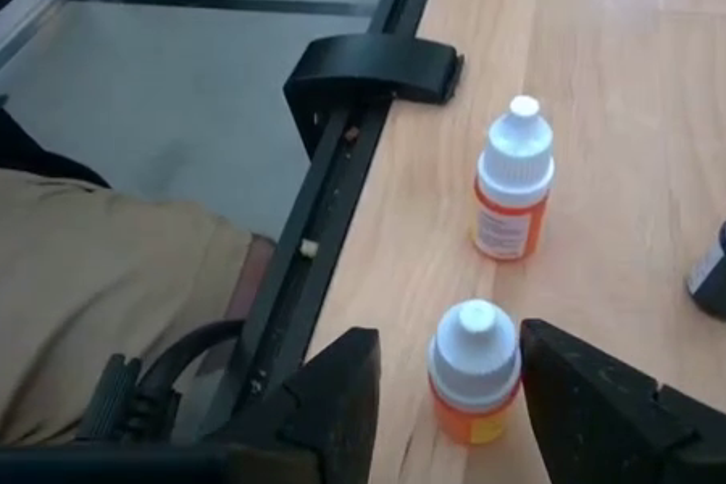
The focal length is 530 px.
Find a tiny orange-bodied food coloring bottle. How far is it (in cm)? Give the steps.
Location: (515, 163)
Edge pixels: (477, 169), (548, 185)
Size in the image = sqrt((548 - 477)**2 + (185 - 169)**2) = 73 px
True size ~ 1.6 cm
Distance from the camera = focal length * true size / size in the image = 530 * 1.6 / 73 = 11.6 cm
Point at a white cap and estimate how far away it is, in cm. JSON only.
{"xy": [471, 354], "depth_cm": 9.1}
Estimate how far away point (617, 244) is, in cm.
14.2
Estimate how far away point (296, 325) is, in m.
0.13
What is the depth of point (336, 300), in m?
0.14
